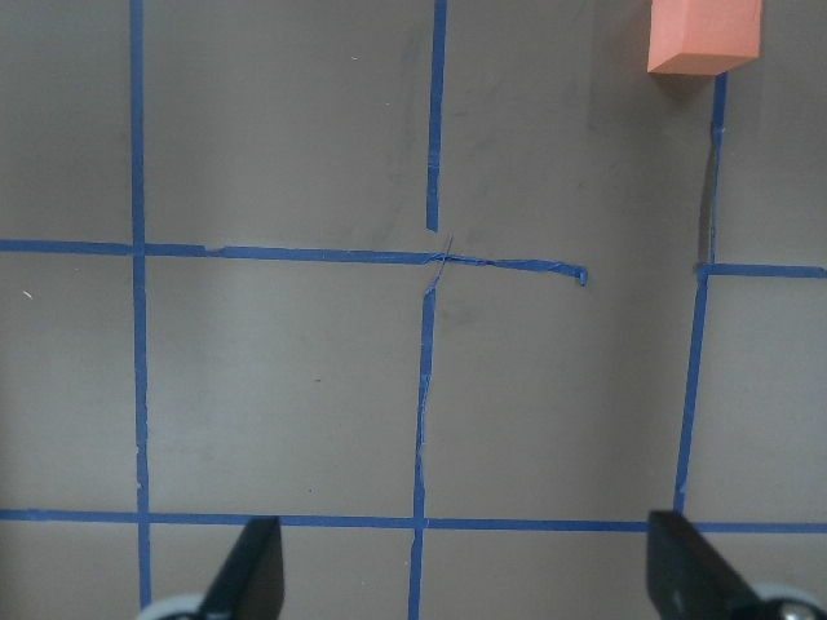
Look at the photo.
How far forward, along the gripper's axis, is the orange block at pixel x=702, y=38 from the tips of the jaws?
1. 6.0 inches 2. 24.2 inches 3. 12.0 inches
3
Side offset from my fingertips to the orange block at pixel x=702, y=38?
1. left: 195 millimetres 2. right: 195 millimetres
2
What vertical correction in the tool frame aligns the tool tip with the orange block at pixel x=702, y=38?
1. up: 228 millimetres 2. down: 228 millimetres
1
